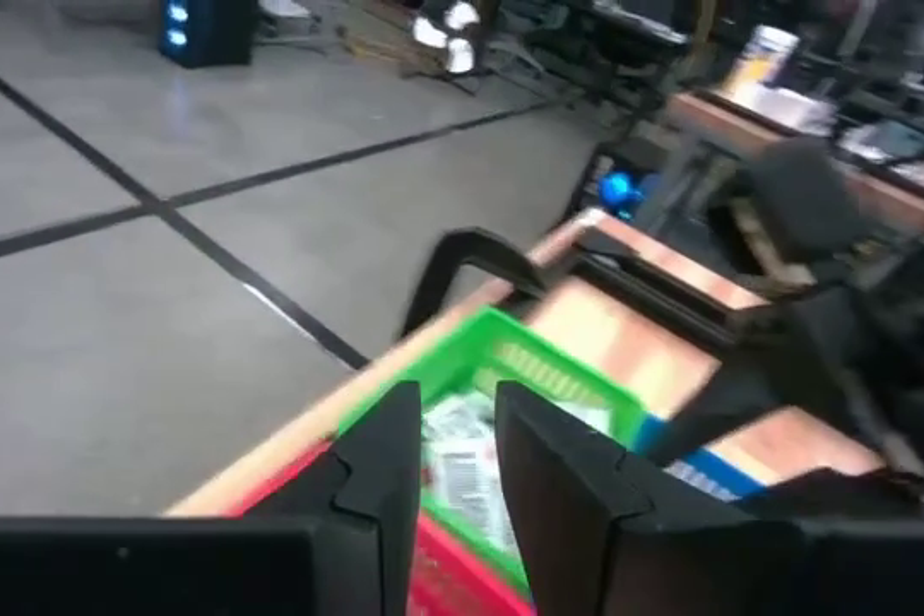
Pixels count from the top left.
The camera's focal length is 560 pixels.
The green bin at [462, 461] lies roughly 8 in from the fingertips.
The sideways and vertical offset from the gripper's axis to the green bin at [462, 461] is 1 in to the right and 5 in down.
